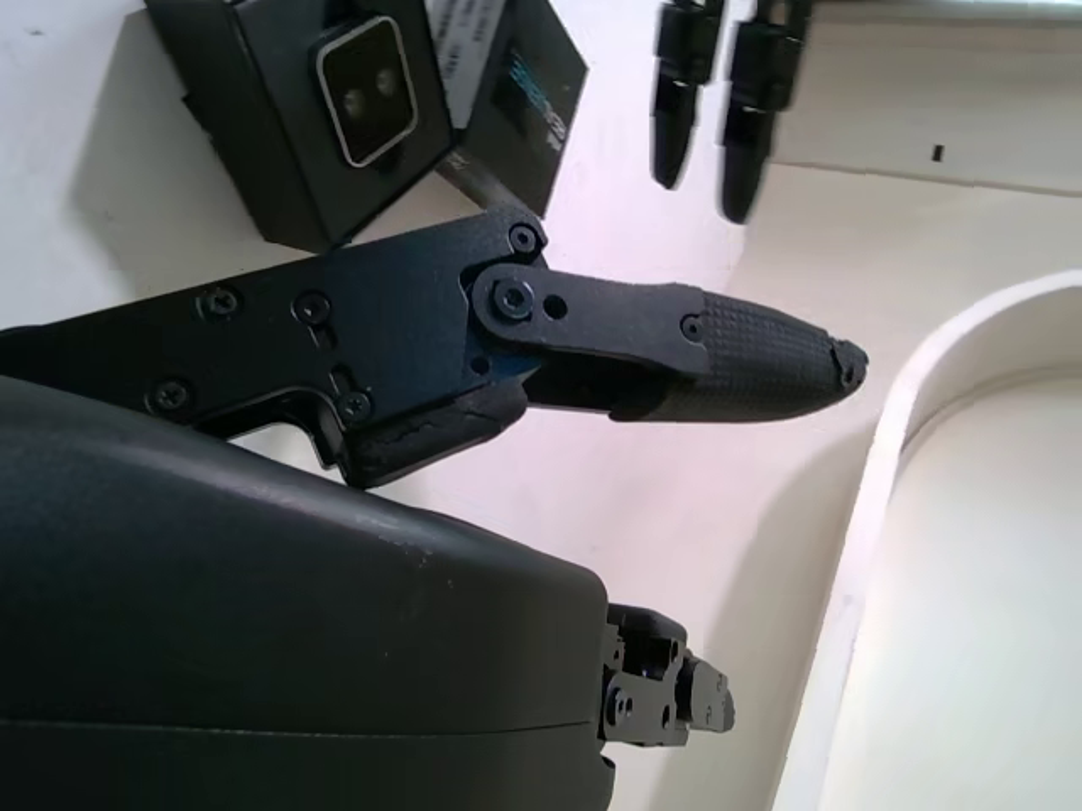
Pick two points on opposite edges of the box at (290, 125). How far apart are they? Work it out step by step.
Actual size ≈ 9.8 cm
Opposite edges: (202, 125), (448, 125)
Apparent size = 448 - 202 = 246 px
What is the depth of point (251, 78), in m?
0.20
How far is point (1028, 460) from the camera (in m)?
0.64
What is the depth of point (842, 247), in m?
0.97
